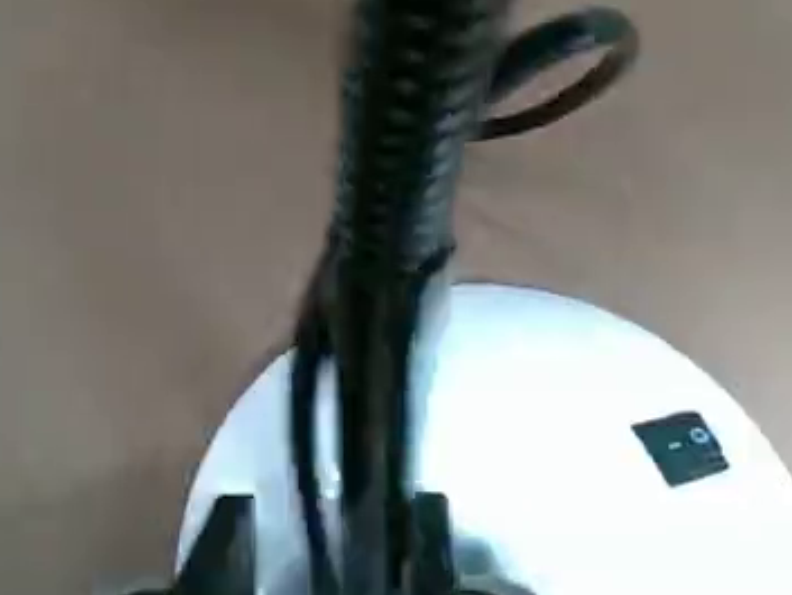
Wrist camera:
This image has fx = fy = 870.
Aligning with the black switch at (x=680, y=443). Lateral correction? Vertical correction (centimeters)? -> Right: 7.6cm, up: 0.3cm.
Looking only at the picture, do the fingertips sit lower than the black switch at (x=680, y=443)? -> Yes.
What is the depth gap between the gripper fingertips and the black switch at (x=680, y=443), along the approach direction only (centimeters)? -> Around 4.5cm.
